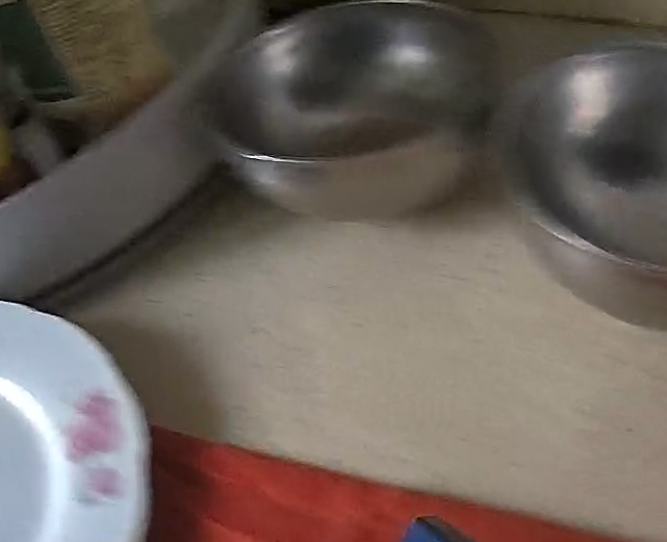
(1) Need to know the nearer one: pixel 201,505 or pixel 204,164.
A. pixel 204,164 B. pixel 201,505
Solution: B.
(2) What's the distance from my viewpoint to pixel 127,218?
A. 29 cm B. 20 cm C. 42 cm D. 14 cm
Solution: A.
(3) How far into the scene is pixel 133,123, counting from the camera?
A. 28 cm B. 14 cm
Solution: A.
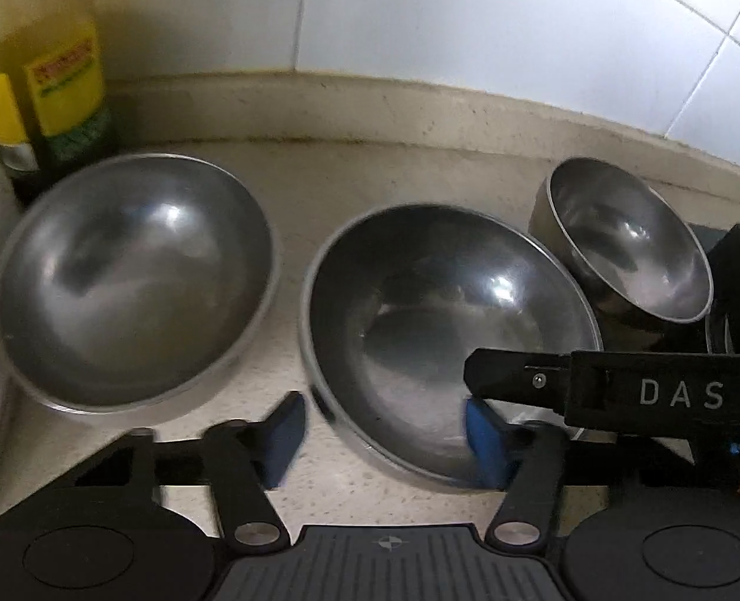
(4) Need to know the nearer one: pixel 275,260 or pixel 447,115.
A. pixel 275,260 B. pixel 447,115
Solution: A.
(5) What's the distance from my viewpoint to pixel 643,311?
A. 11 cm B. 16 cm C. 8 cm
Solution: B.
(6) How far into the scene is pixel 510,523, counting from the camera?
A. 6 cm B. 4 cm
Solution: A.
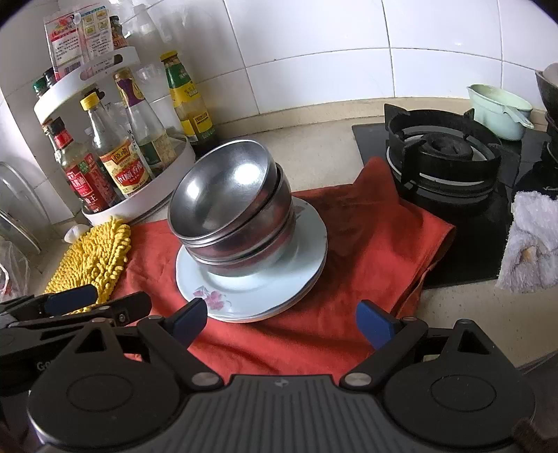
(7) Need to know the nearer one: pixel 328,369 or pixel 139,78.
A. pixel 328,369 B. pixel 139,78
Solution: A.
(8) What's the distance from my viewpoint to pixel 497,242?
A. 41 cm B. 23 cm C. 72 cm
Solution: B.
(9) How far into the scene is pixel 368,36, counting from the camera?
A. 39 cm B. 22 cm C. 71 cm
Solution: A.
